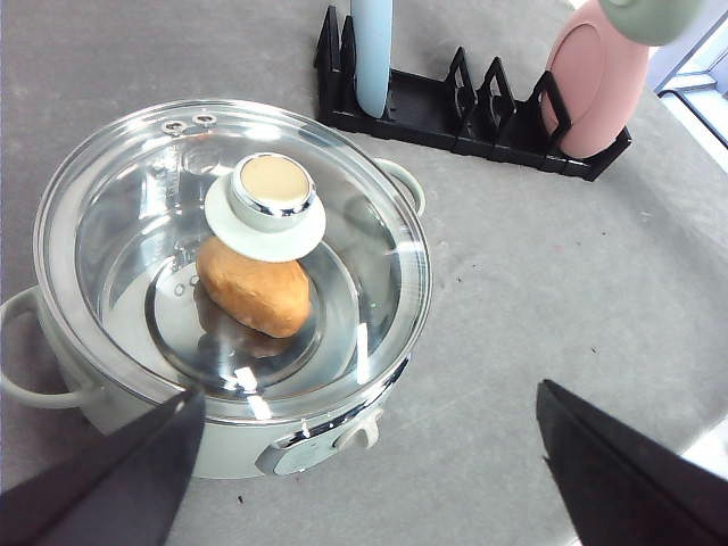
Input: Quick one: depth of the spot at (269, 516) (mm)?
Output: 378mm
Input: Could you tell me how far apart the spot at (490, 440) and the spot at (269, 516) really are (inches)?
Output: 8.1in
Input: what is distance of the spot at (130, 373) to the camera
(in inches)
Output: 10.5in
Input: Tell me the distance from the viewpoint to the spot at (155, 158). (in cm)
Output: 35.7cm
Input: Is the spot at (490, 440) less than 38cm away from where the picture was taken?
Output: Nope
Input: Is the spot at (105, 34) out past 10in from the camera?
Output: Yep
